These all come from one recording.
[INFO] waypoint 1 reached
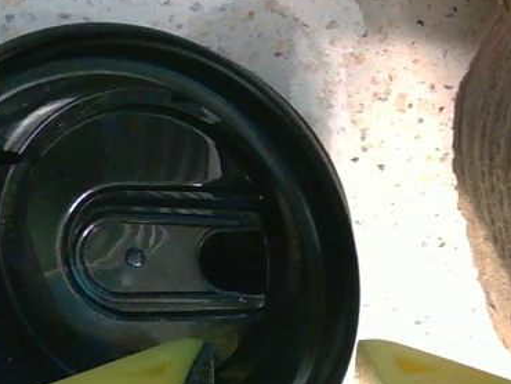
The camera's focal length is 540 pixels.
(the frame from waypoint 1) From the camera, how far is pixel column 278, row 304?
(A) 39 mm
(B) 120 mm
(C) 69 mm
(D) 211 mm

B

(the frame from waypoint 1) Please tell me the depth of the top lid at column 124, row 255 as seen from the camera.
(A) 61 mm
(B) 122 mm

B

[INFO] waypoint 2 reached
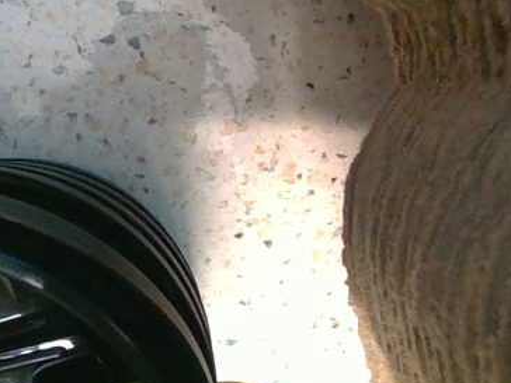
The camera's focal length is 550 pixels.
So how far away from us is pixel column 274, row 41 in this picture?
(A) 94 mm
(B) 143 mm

B

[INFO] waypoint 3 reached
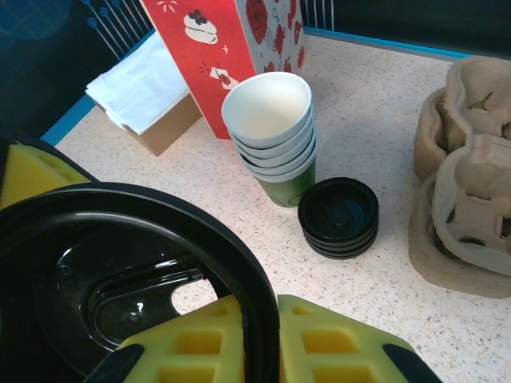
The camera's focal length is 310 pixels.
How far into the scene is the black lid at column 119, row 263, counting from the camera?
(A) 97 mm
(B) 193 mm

A

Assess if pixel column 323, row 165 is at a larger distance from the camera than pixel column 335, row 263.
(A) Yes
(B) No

A

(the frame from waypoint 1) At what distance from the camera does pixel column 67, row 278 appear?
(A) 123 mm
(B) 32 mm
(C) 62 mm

A

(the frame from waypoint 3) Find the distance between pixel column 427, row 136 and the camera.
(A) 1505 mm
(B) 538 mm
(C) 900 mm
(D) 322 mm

D

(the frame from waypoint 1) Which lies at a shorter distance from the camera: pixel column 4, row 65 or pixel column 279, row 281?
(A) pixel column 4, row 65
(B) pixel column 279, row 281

A

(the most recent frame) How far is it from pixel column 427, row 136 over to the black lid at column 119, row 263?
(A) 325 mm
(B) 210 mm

A

